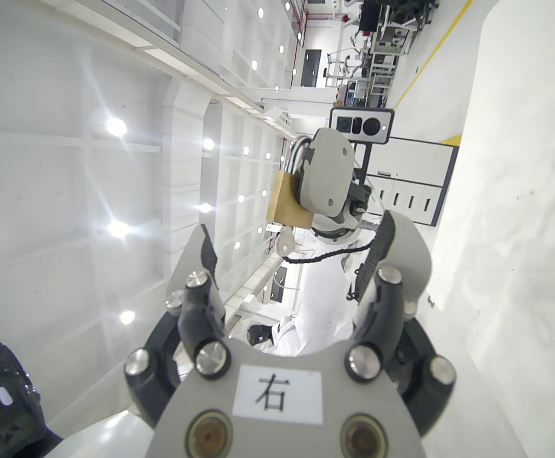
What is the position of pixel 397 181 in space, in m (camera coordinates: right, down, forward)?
(1.064, -0.329, 1.915)

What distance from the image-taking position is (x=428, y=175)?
1848 mm

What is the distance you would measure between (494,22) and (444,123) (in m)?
2.39

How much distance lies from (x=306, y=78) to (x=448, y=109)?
6.29 m

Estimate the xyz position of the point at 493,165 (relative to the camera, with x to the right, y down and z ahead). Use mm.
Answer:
(341, -82, 318)

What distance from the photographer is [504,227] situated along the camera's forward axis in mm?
277

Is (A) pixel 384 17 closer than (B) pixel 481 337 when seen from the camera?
No

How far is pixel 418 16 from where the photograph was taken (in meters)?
3.18

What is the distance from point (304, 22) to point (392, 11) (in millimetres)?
4840

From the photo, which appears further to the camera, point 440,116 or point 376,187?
point 440,116

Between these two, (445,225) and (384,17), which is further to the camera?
(384,17)

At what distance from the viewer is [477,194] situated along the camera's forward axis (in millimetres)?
354

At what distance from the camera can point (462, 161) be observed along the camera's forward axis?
415 millimetres

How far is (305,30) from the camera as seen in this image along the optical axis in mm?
6839

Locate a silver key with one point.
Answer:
[285, 243]

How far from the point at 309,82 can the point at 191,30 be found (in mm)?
4428

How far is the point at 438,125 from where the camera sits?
232.2 cm

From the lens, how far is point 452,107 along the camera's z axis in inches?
81.05
